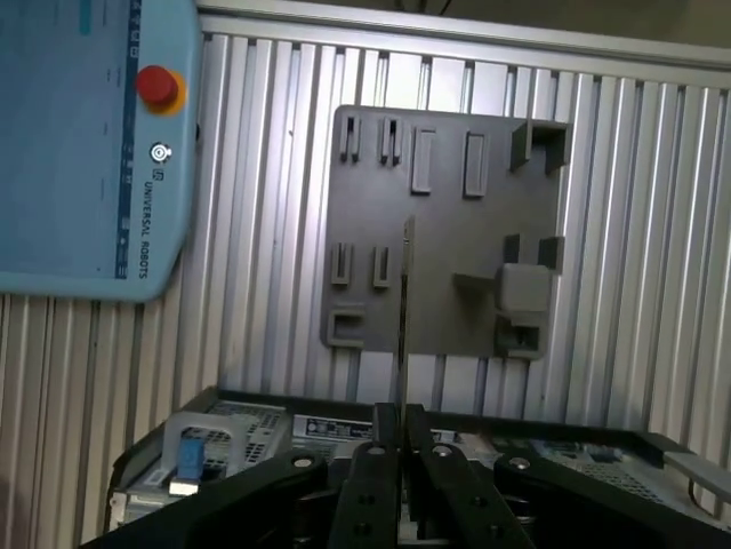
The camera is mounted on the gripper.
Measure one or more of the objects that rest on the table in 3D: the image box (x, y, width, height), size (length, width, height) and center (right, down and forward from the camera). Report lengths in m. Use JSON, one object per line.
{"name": "gray plastic board", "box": [321, 106, 249, 252], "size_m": [0.215, 0.202, 0.147], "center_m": [0.069, -0.036, 0.339]}

